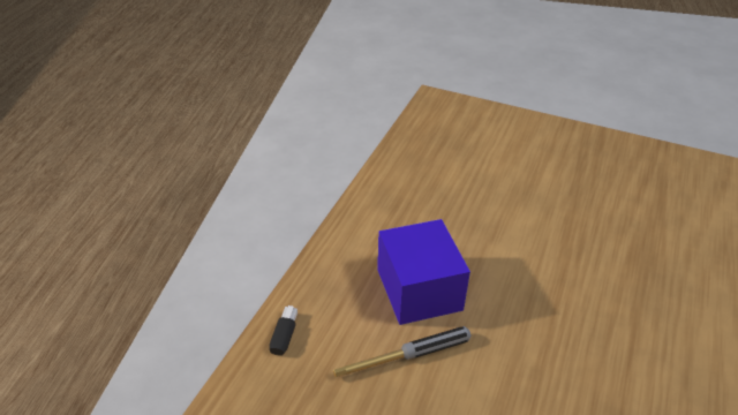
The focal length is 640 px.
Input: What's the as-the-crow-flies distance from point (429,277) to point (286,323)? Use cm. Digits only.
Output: 14
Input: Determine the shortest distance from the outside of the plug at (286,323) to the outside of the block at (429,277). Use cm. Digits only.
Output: 9
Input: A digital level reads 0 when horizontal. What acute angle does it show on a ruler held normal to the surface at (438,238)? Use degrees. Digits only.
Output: 90
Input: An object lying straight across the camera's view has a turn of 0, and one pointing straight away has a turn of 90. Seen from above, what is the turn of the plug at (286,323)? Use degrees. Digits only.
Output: 79
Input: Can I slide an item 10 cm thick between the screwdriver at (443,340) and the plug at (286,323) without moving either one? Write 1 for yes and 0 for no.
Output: 0
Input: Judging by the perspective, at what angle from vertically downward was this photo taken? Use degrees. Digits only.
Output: 48
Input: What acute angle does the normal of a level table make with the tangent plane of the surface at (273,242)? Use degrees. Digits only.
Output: 90
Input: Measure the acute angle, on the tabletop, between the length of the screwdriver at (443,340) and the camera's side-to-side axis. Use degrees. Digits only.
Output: 20
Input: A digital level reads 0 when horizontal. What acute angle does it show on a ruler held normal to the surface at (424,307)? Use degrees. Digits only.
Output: 0
